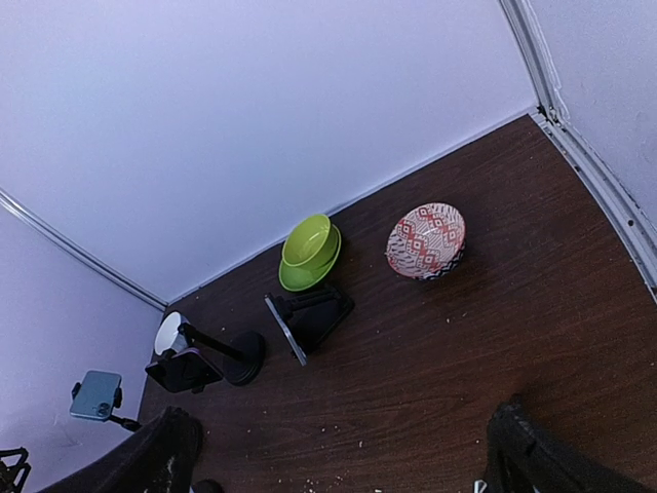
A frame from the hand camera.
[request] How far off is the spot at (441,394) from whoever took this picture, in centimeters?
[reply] Close to 37.4 centimeters.
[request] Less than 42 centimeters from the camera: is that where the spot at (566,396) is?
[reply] yes
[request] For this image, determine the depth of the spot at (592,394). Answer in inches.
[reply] 10.3 inches, roughly.
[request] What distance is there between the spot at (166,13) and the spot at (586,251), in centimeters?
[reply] About 70.2 centimeters.
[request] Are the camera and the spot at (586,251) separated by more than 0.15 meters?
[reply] yes
